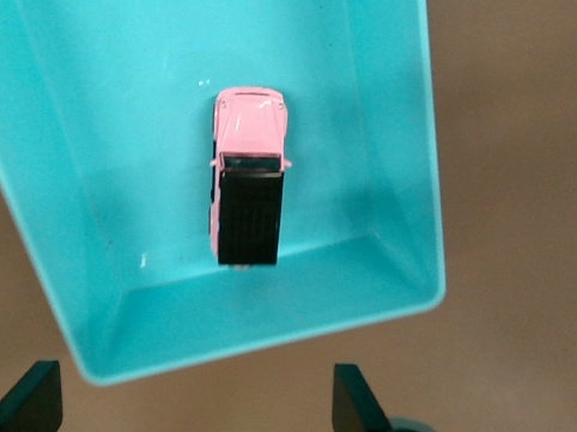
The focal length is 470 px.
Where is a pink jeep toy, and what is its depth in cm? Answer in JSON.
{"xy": [249, 162], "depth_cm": 32.1}
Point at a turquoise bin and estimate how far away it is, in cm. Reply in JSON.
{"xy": [92, 35], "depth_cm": 34.0}
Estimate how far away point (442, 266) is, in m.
0.296
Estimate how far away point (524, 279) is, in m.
0.449
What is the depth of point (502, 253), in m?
0.436
